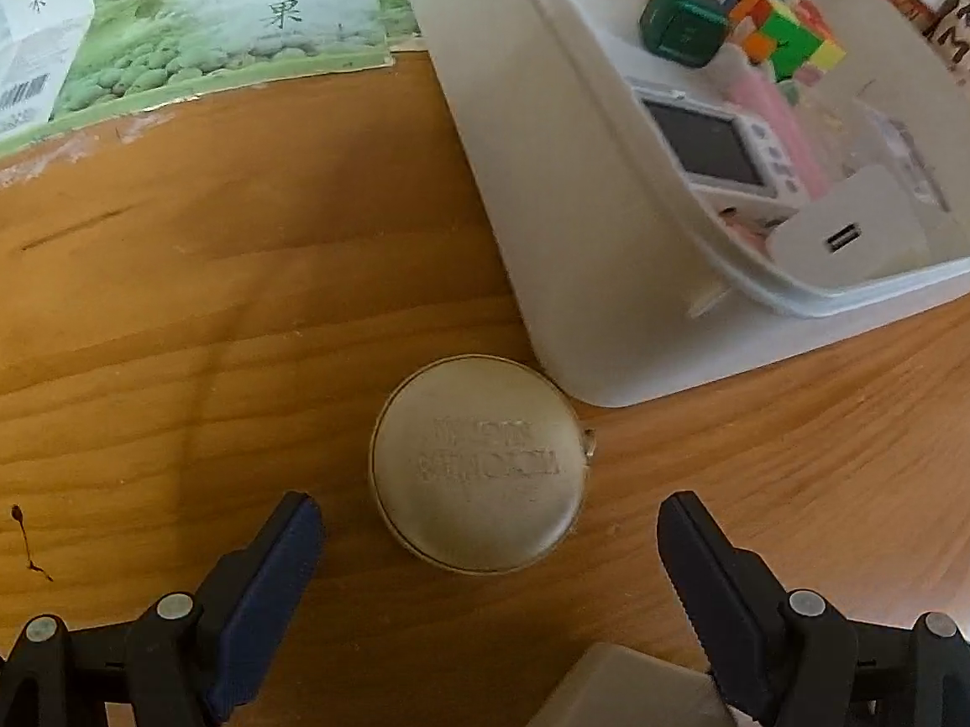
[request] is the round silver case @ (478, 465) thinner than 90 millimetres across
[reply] Yes
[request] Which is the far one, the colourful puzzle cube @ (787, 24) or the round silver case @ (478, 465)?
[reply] The colourful puzzle cube
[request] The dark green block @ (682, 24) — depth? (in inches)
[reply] 7.8 inches
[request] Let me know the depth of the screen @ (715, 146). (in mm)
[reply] 164 millimetres
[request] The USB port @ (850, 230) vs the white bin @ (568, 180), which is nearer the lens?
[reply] The white bin
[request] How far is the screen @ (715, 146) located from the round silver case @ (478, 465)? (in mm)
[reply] 143 millimetres
